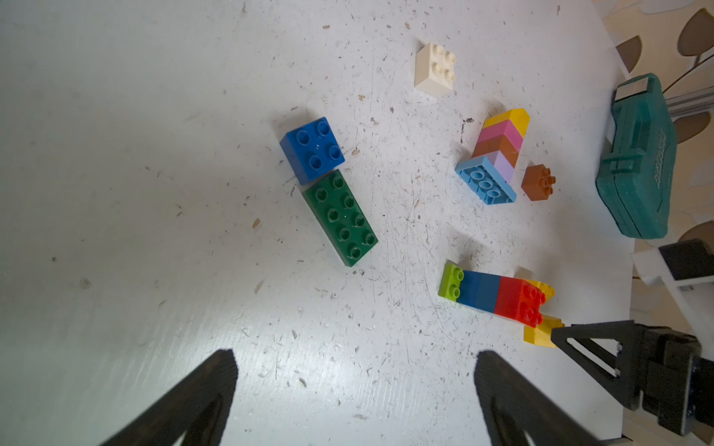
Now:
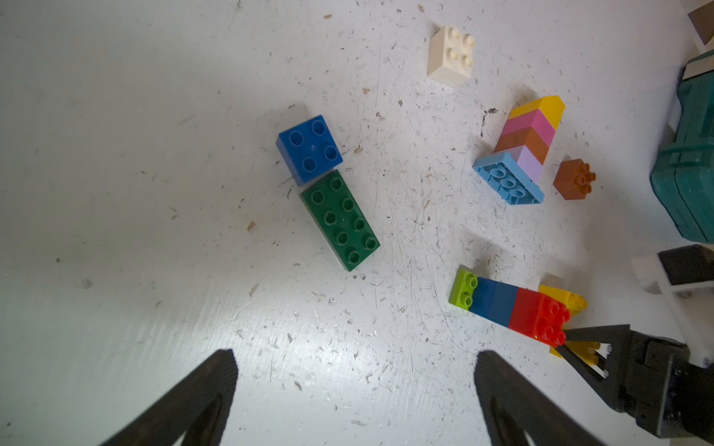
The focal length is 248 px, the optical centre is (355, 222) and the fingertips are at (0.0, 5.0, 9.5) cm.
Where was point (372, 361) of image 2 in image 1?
[372, 354]
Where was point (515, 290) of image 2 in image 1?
[498, 279]
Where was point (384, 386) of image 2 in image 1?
[383, 378]
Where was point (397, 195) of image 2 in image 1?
[391, 194]
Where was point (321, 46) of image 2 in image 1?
[320, 53]
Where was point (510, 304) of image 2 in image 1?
[494, 292]
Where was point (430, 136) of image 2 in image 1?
[418, 141]
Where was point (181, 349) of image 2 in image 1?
[185, 351]
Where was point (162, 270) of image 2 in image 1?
[166, 268]
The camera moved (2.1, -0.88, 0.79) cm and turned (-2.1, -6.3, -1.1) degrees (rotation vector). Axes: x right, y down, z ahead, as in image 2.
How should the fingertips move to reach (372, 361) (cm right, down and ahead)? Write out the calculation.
Same point in image 1: (372, 354)
Lens distortion: small
Without the rotation = (372, 354) rotated by (2.1, 6.3, 1.1) degrees = (397, 345)
Disparity in x = 397 - 372 = 25 px
Pixels from centre = 397 - 355 = 42 px
Depth = (focal length × move right - pixels from centre × move ahead) / disparity = (248 × 2.1 - 42 × 0.79) / 25 = (520.8 - 33.18) / 25 = 487.62 / 25 = 19.5 cm
Right of the camera ≈ 1.3 cm
Down from the camera ≈ 10.2 cm
From the fingertips = (right, down, depth) - fingertips = (1.3, 10.2, 19.5) - (0.0, 5.0, 9.5) = (1.3, 5.2, 10.0) cm
Between the fingers? no
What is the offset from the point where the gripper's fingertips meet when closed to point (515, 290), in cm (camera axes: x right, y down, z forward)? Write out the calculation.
Same point in image 1: (498, 279)
Lens distortion: small
Without the rotation = (498, 279) rotated by (2.1, 6.3, 1.1) degrees = (534, 277)
Disparity in x = 534 - 515 = 19 px
Pixels from centre = 534 - 355 = 179 px
Depth = (focal length × move right - pixels from centre × move ahead) / disparity = (248 × 2.1 - 179 × 0.79) / 19 = (520.8 - 141.41) / 19 = 379.39 / 19 = 20.0 cm
Right of the camera ≈ 12.9 cm
Down from the camera ≈ 5.1 cm
From the fingertips = (right, down, depth) - fingertips = (12.9, 5.1, 20.0) - (0.0, 5.0, 9.5) = (12.9, 0.1, 10.5) cm
Between the fingers? no
